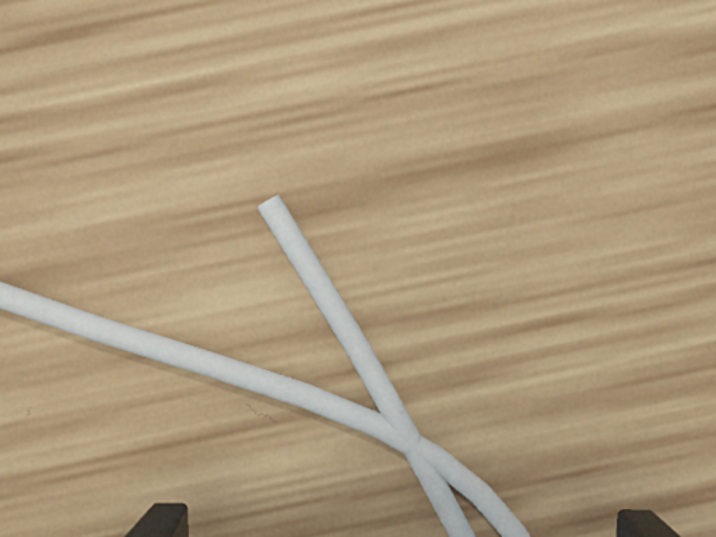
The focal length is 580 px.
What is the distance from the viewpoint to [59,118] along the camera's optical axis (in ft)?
0.49

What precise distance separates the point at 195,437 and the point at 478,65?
12.5 cm

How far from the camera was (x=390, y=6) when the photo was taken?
149 mm

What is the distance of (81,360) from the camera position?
0.514 ft

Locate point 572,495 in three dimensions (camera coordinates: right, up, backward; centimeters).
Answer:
(6.1, -6.5, -16.6)

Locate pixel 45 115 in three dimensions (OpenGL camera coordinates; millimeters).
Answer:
(-80, 39, -149)

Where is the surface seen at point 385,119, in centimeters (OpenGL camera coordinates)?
(0.7, 3.9, -15.2)

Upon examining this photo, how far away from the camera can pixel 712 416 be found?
0.17 meters

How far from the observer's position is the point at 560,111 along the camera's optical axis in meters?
0.15

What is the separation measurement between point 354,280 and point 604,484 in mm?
93

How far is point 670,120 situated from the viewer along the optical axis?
155 mm

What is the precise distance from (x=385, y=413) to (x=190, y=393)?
0.05 m

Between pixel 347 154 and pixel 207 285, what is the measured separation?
0.05 metres

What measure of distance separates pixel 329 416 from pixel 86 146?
0.10 m

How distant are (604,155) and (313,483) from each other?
0.12m

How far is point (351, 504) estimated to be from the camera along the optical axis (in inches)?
6.46

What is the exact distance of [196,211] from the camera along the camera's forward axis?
0.15 metres

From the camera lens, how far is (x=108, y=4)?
0.15m
